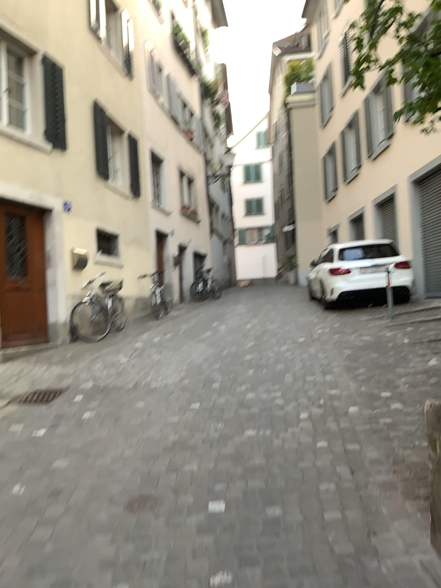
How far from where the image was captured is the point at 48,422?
4.08 meters

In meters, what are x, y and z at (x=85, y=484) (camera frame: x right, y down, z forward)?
(-0.82, 1.16, 2.96)

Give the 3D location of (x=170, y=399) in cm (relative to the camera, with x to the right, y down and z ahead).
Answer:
(-47, 98, 448)

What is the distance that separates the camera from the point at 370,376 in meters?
4.63

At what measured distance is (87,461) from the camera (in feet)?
10.8

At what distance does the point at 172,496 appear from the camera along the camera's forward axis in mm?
2719

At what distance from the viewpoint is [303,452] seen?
3131 millimetres

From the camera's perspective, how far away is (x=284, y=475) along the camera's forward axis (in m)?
2.84

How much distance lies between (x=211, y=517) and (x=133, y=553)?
430mm

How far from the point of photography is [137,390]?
15.9ft

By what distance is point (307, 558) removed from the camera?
2.08 m

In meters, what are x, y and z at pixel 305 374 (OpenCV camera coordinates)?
(0.85, 0.83, 4.95)

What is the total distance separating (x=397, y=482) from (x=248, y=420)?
4.53 feet

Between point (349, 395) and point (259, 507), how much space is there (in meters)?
1.89

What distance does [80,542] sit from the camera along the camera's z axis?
7.74ft

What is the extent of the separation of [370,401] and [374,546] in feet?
6.32
